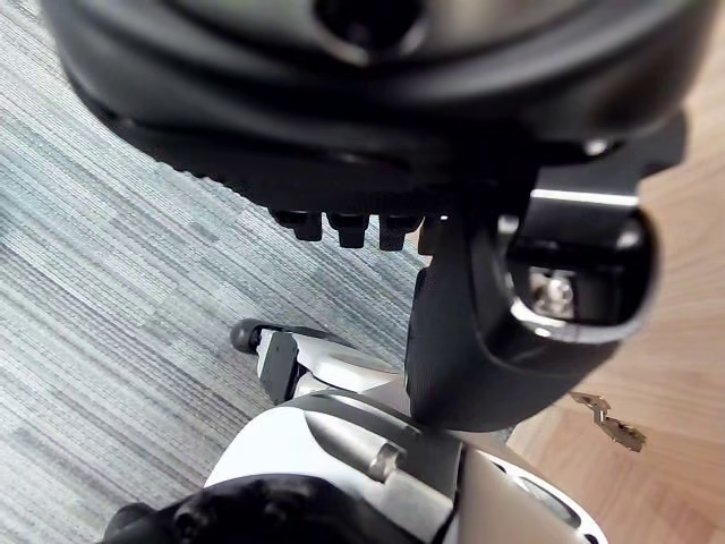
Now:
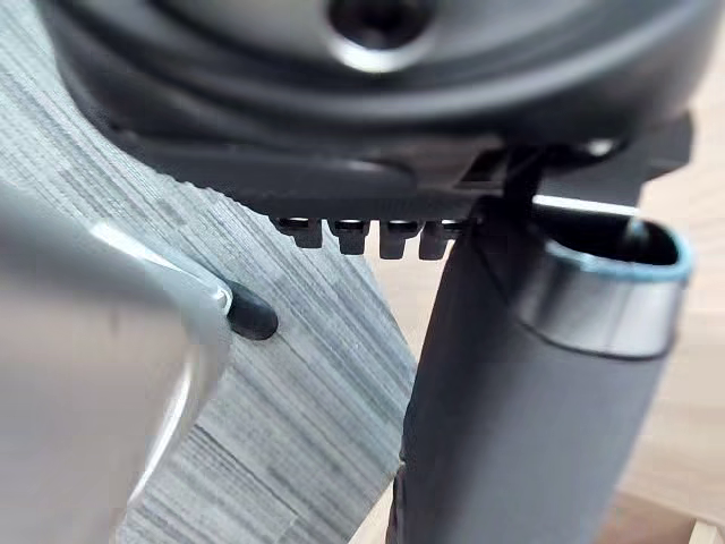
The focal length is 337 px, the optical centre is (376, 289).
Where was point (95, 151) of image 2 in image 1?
[133, 195]
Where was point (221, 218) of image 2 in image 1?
[247, 225]
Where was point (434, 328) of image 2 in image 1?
on the gripper
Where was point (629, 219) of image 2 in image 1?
moved
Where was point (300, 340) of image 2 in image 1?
[348, 330]
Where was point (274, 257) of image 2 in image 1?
[305, 252]
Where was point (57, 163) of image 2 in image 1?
[106, 214]
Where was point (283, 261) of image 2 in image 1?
[315, 253]
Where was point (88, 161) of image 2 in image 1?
[130, 205]
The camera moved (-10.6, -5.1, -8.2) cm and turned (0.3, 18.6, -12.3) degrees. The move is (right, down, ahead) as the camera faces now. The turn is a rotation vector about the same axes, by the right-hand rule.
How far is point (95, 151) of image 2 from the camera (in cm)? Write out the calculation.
Same point in image 1: (133, 195)
Lens distortion: small
Corrected for the turn = (133, 195) rotated by (-0.3, -18.6, 12.3) degrees = (-51, 80)
Shift in x = -51 − 95 = -146 px
Pixels from centre = -51 − 376 = -427 px
Depth = (focal length × move right − pixels from centre × move ahead) / shift = (337 × (-10.6) − (-427) × (-8.2)) / (-146) = (-3572.2 − 3501.4) / (-146) = -7073.6 / (-146) = 48.4 cm
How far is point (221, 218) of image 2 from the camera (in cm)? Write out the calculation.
Same point in image 1: (247, 225)
Lens distortion: small
Corrected for the turn = (247, 225) rotated by (-0.3, -18.6, 12.3) degrees = (121, 170)
Shift in x = 121 − 221 = -100 px
Pixels from centre = 121 − 376 = -255 px
Depth = (focal length × move right − pixels from centre × move ahead) / shift = (337 × (-10.6) − (-255) × (-8.2)) / (-100) = (-3572.2 − 2091) / (-100) = -5663.2 / (-100) = 56.6 cm
